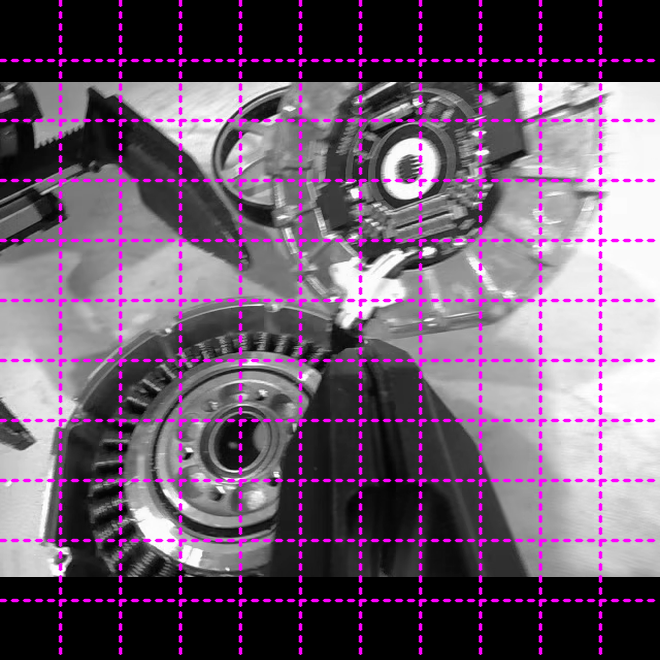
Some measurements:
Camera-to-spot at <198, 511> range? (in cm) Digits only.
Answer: 10.6
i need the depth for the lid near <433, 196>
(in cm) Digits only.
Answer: 11.2
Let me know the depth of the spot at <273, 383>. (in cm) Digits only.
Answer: 12.5
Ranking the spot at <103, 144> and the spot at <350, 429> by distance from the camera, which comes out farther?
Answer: spot at <103, 144>
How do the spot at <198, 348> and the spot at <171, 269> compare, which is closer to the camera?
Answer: spot at <198, 348>
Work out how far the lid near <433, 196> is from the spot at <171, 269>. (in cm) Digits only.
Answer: 13.5
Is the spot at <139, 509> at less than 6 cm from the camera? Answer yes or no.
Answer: No.
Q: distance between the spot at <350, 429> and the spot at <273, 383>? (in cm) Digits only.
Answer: 6.3
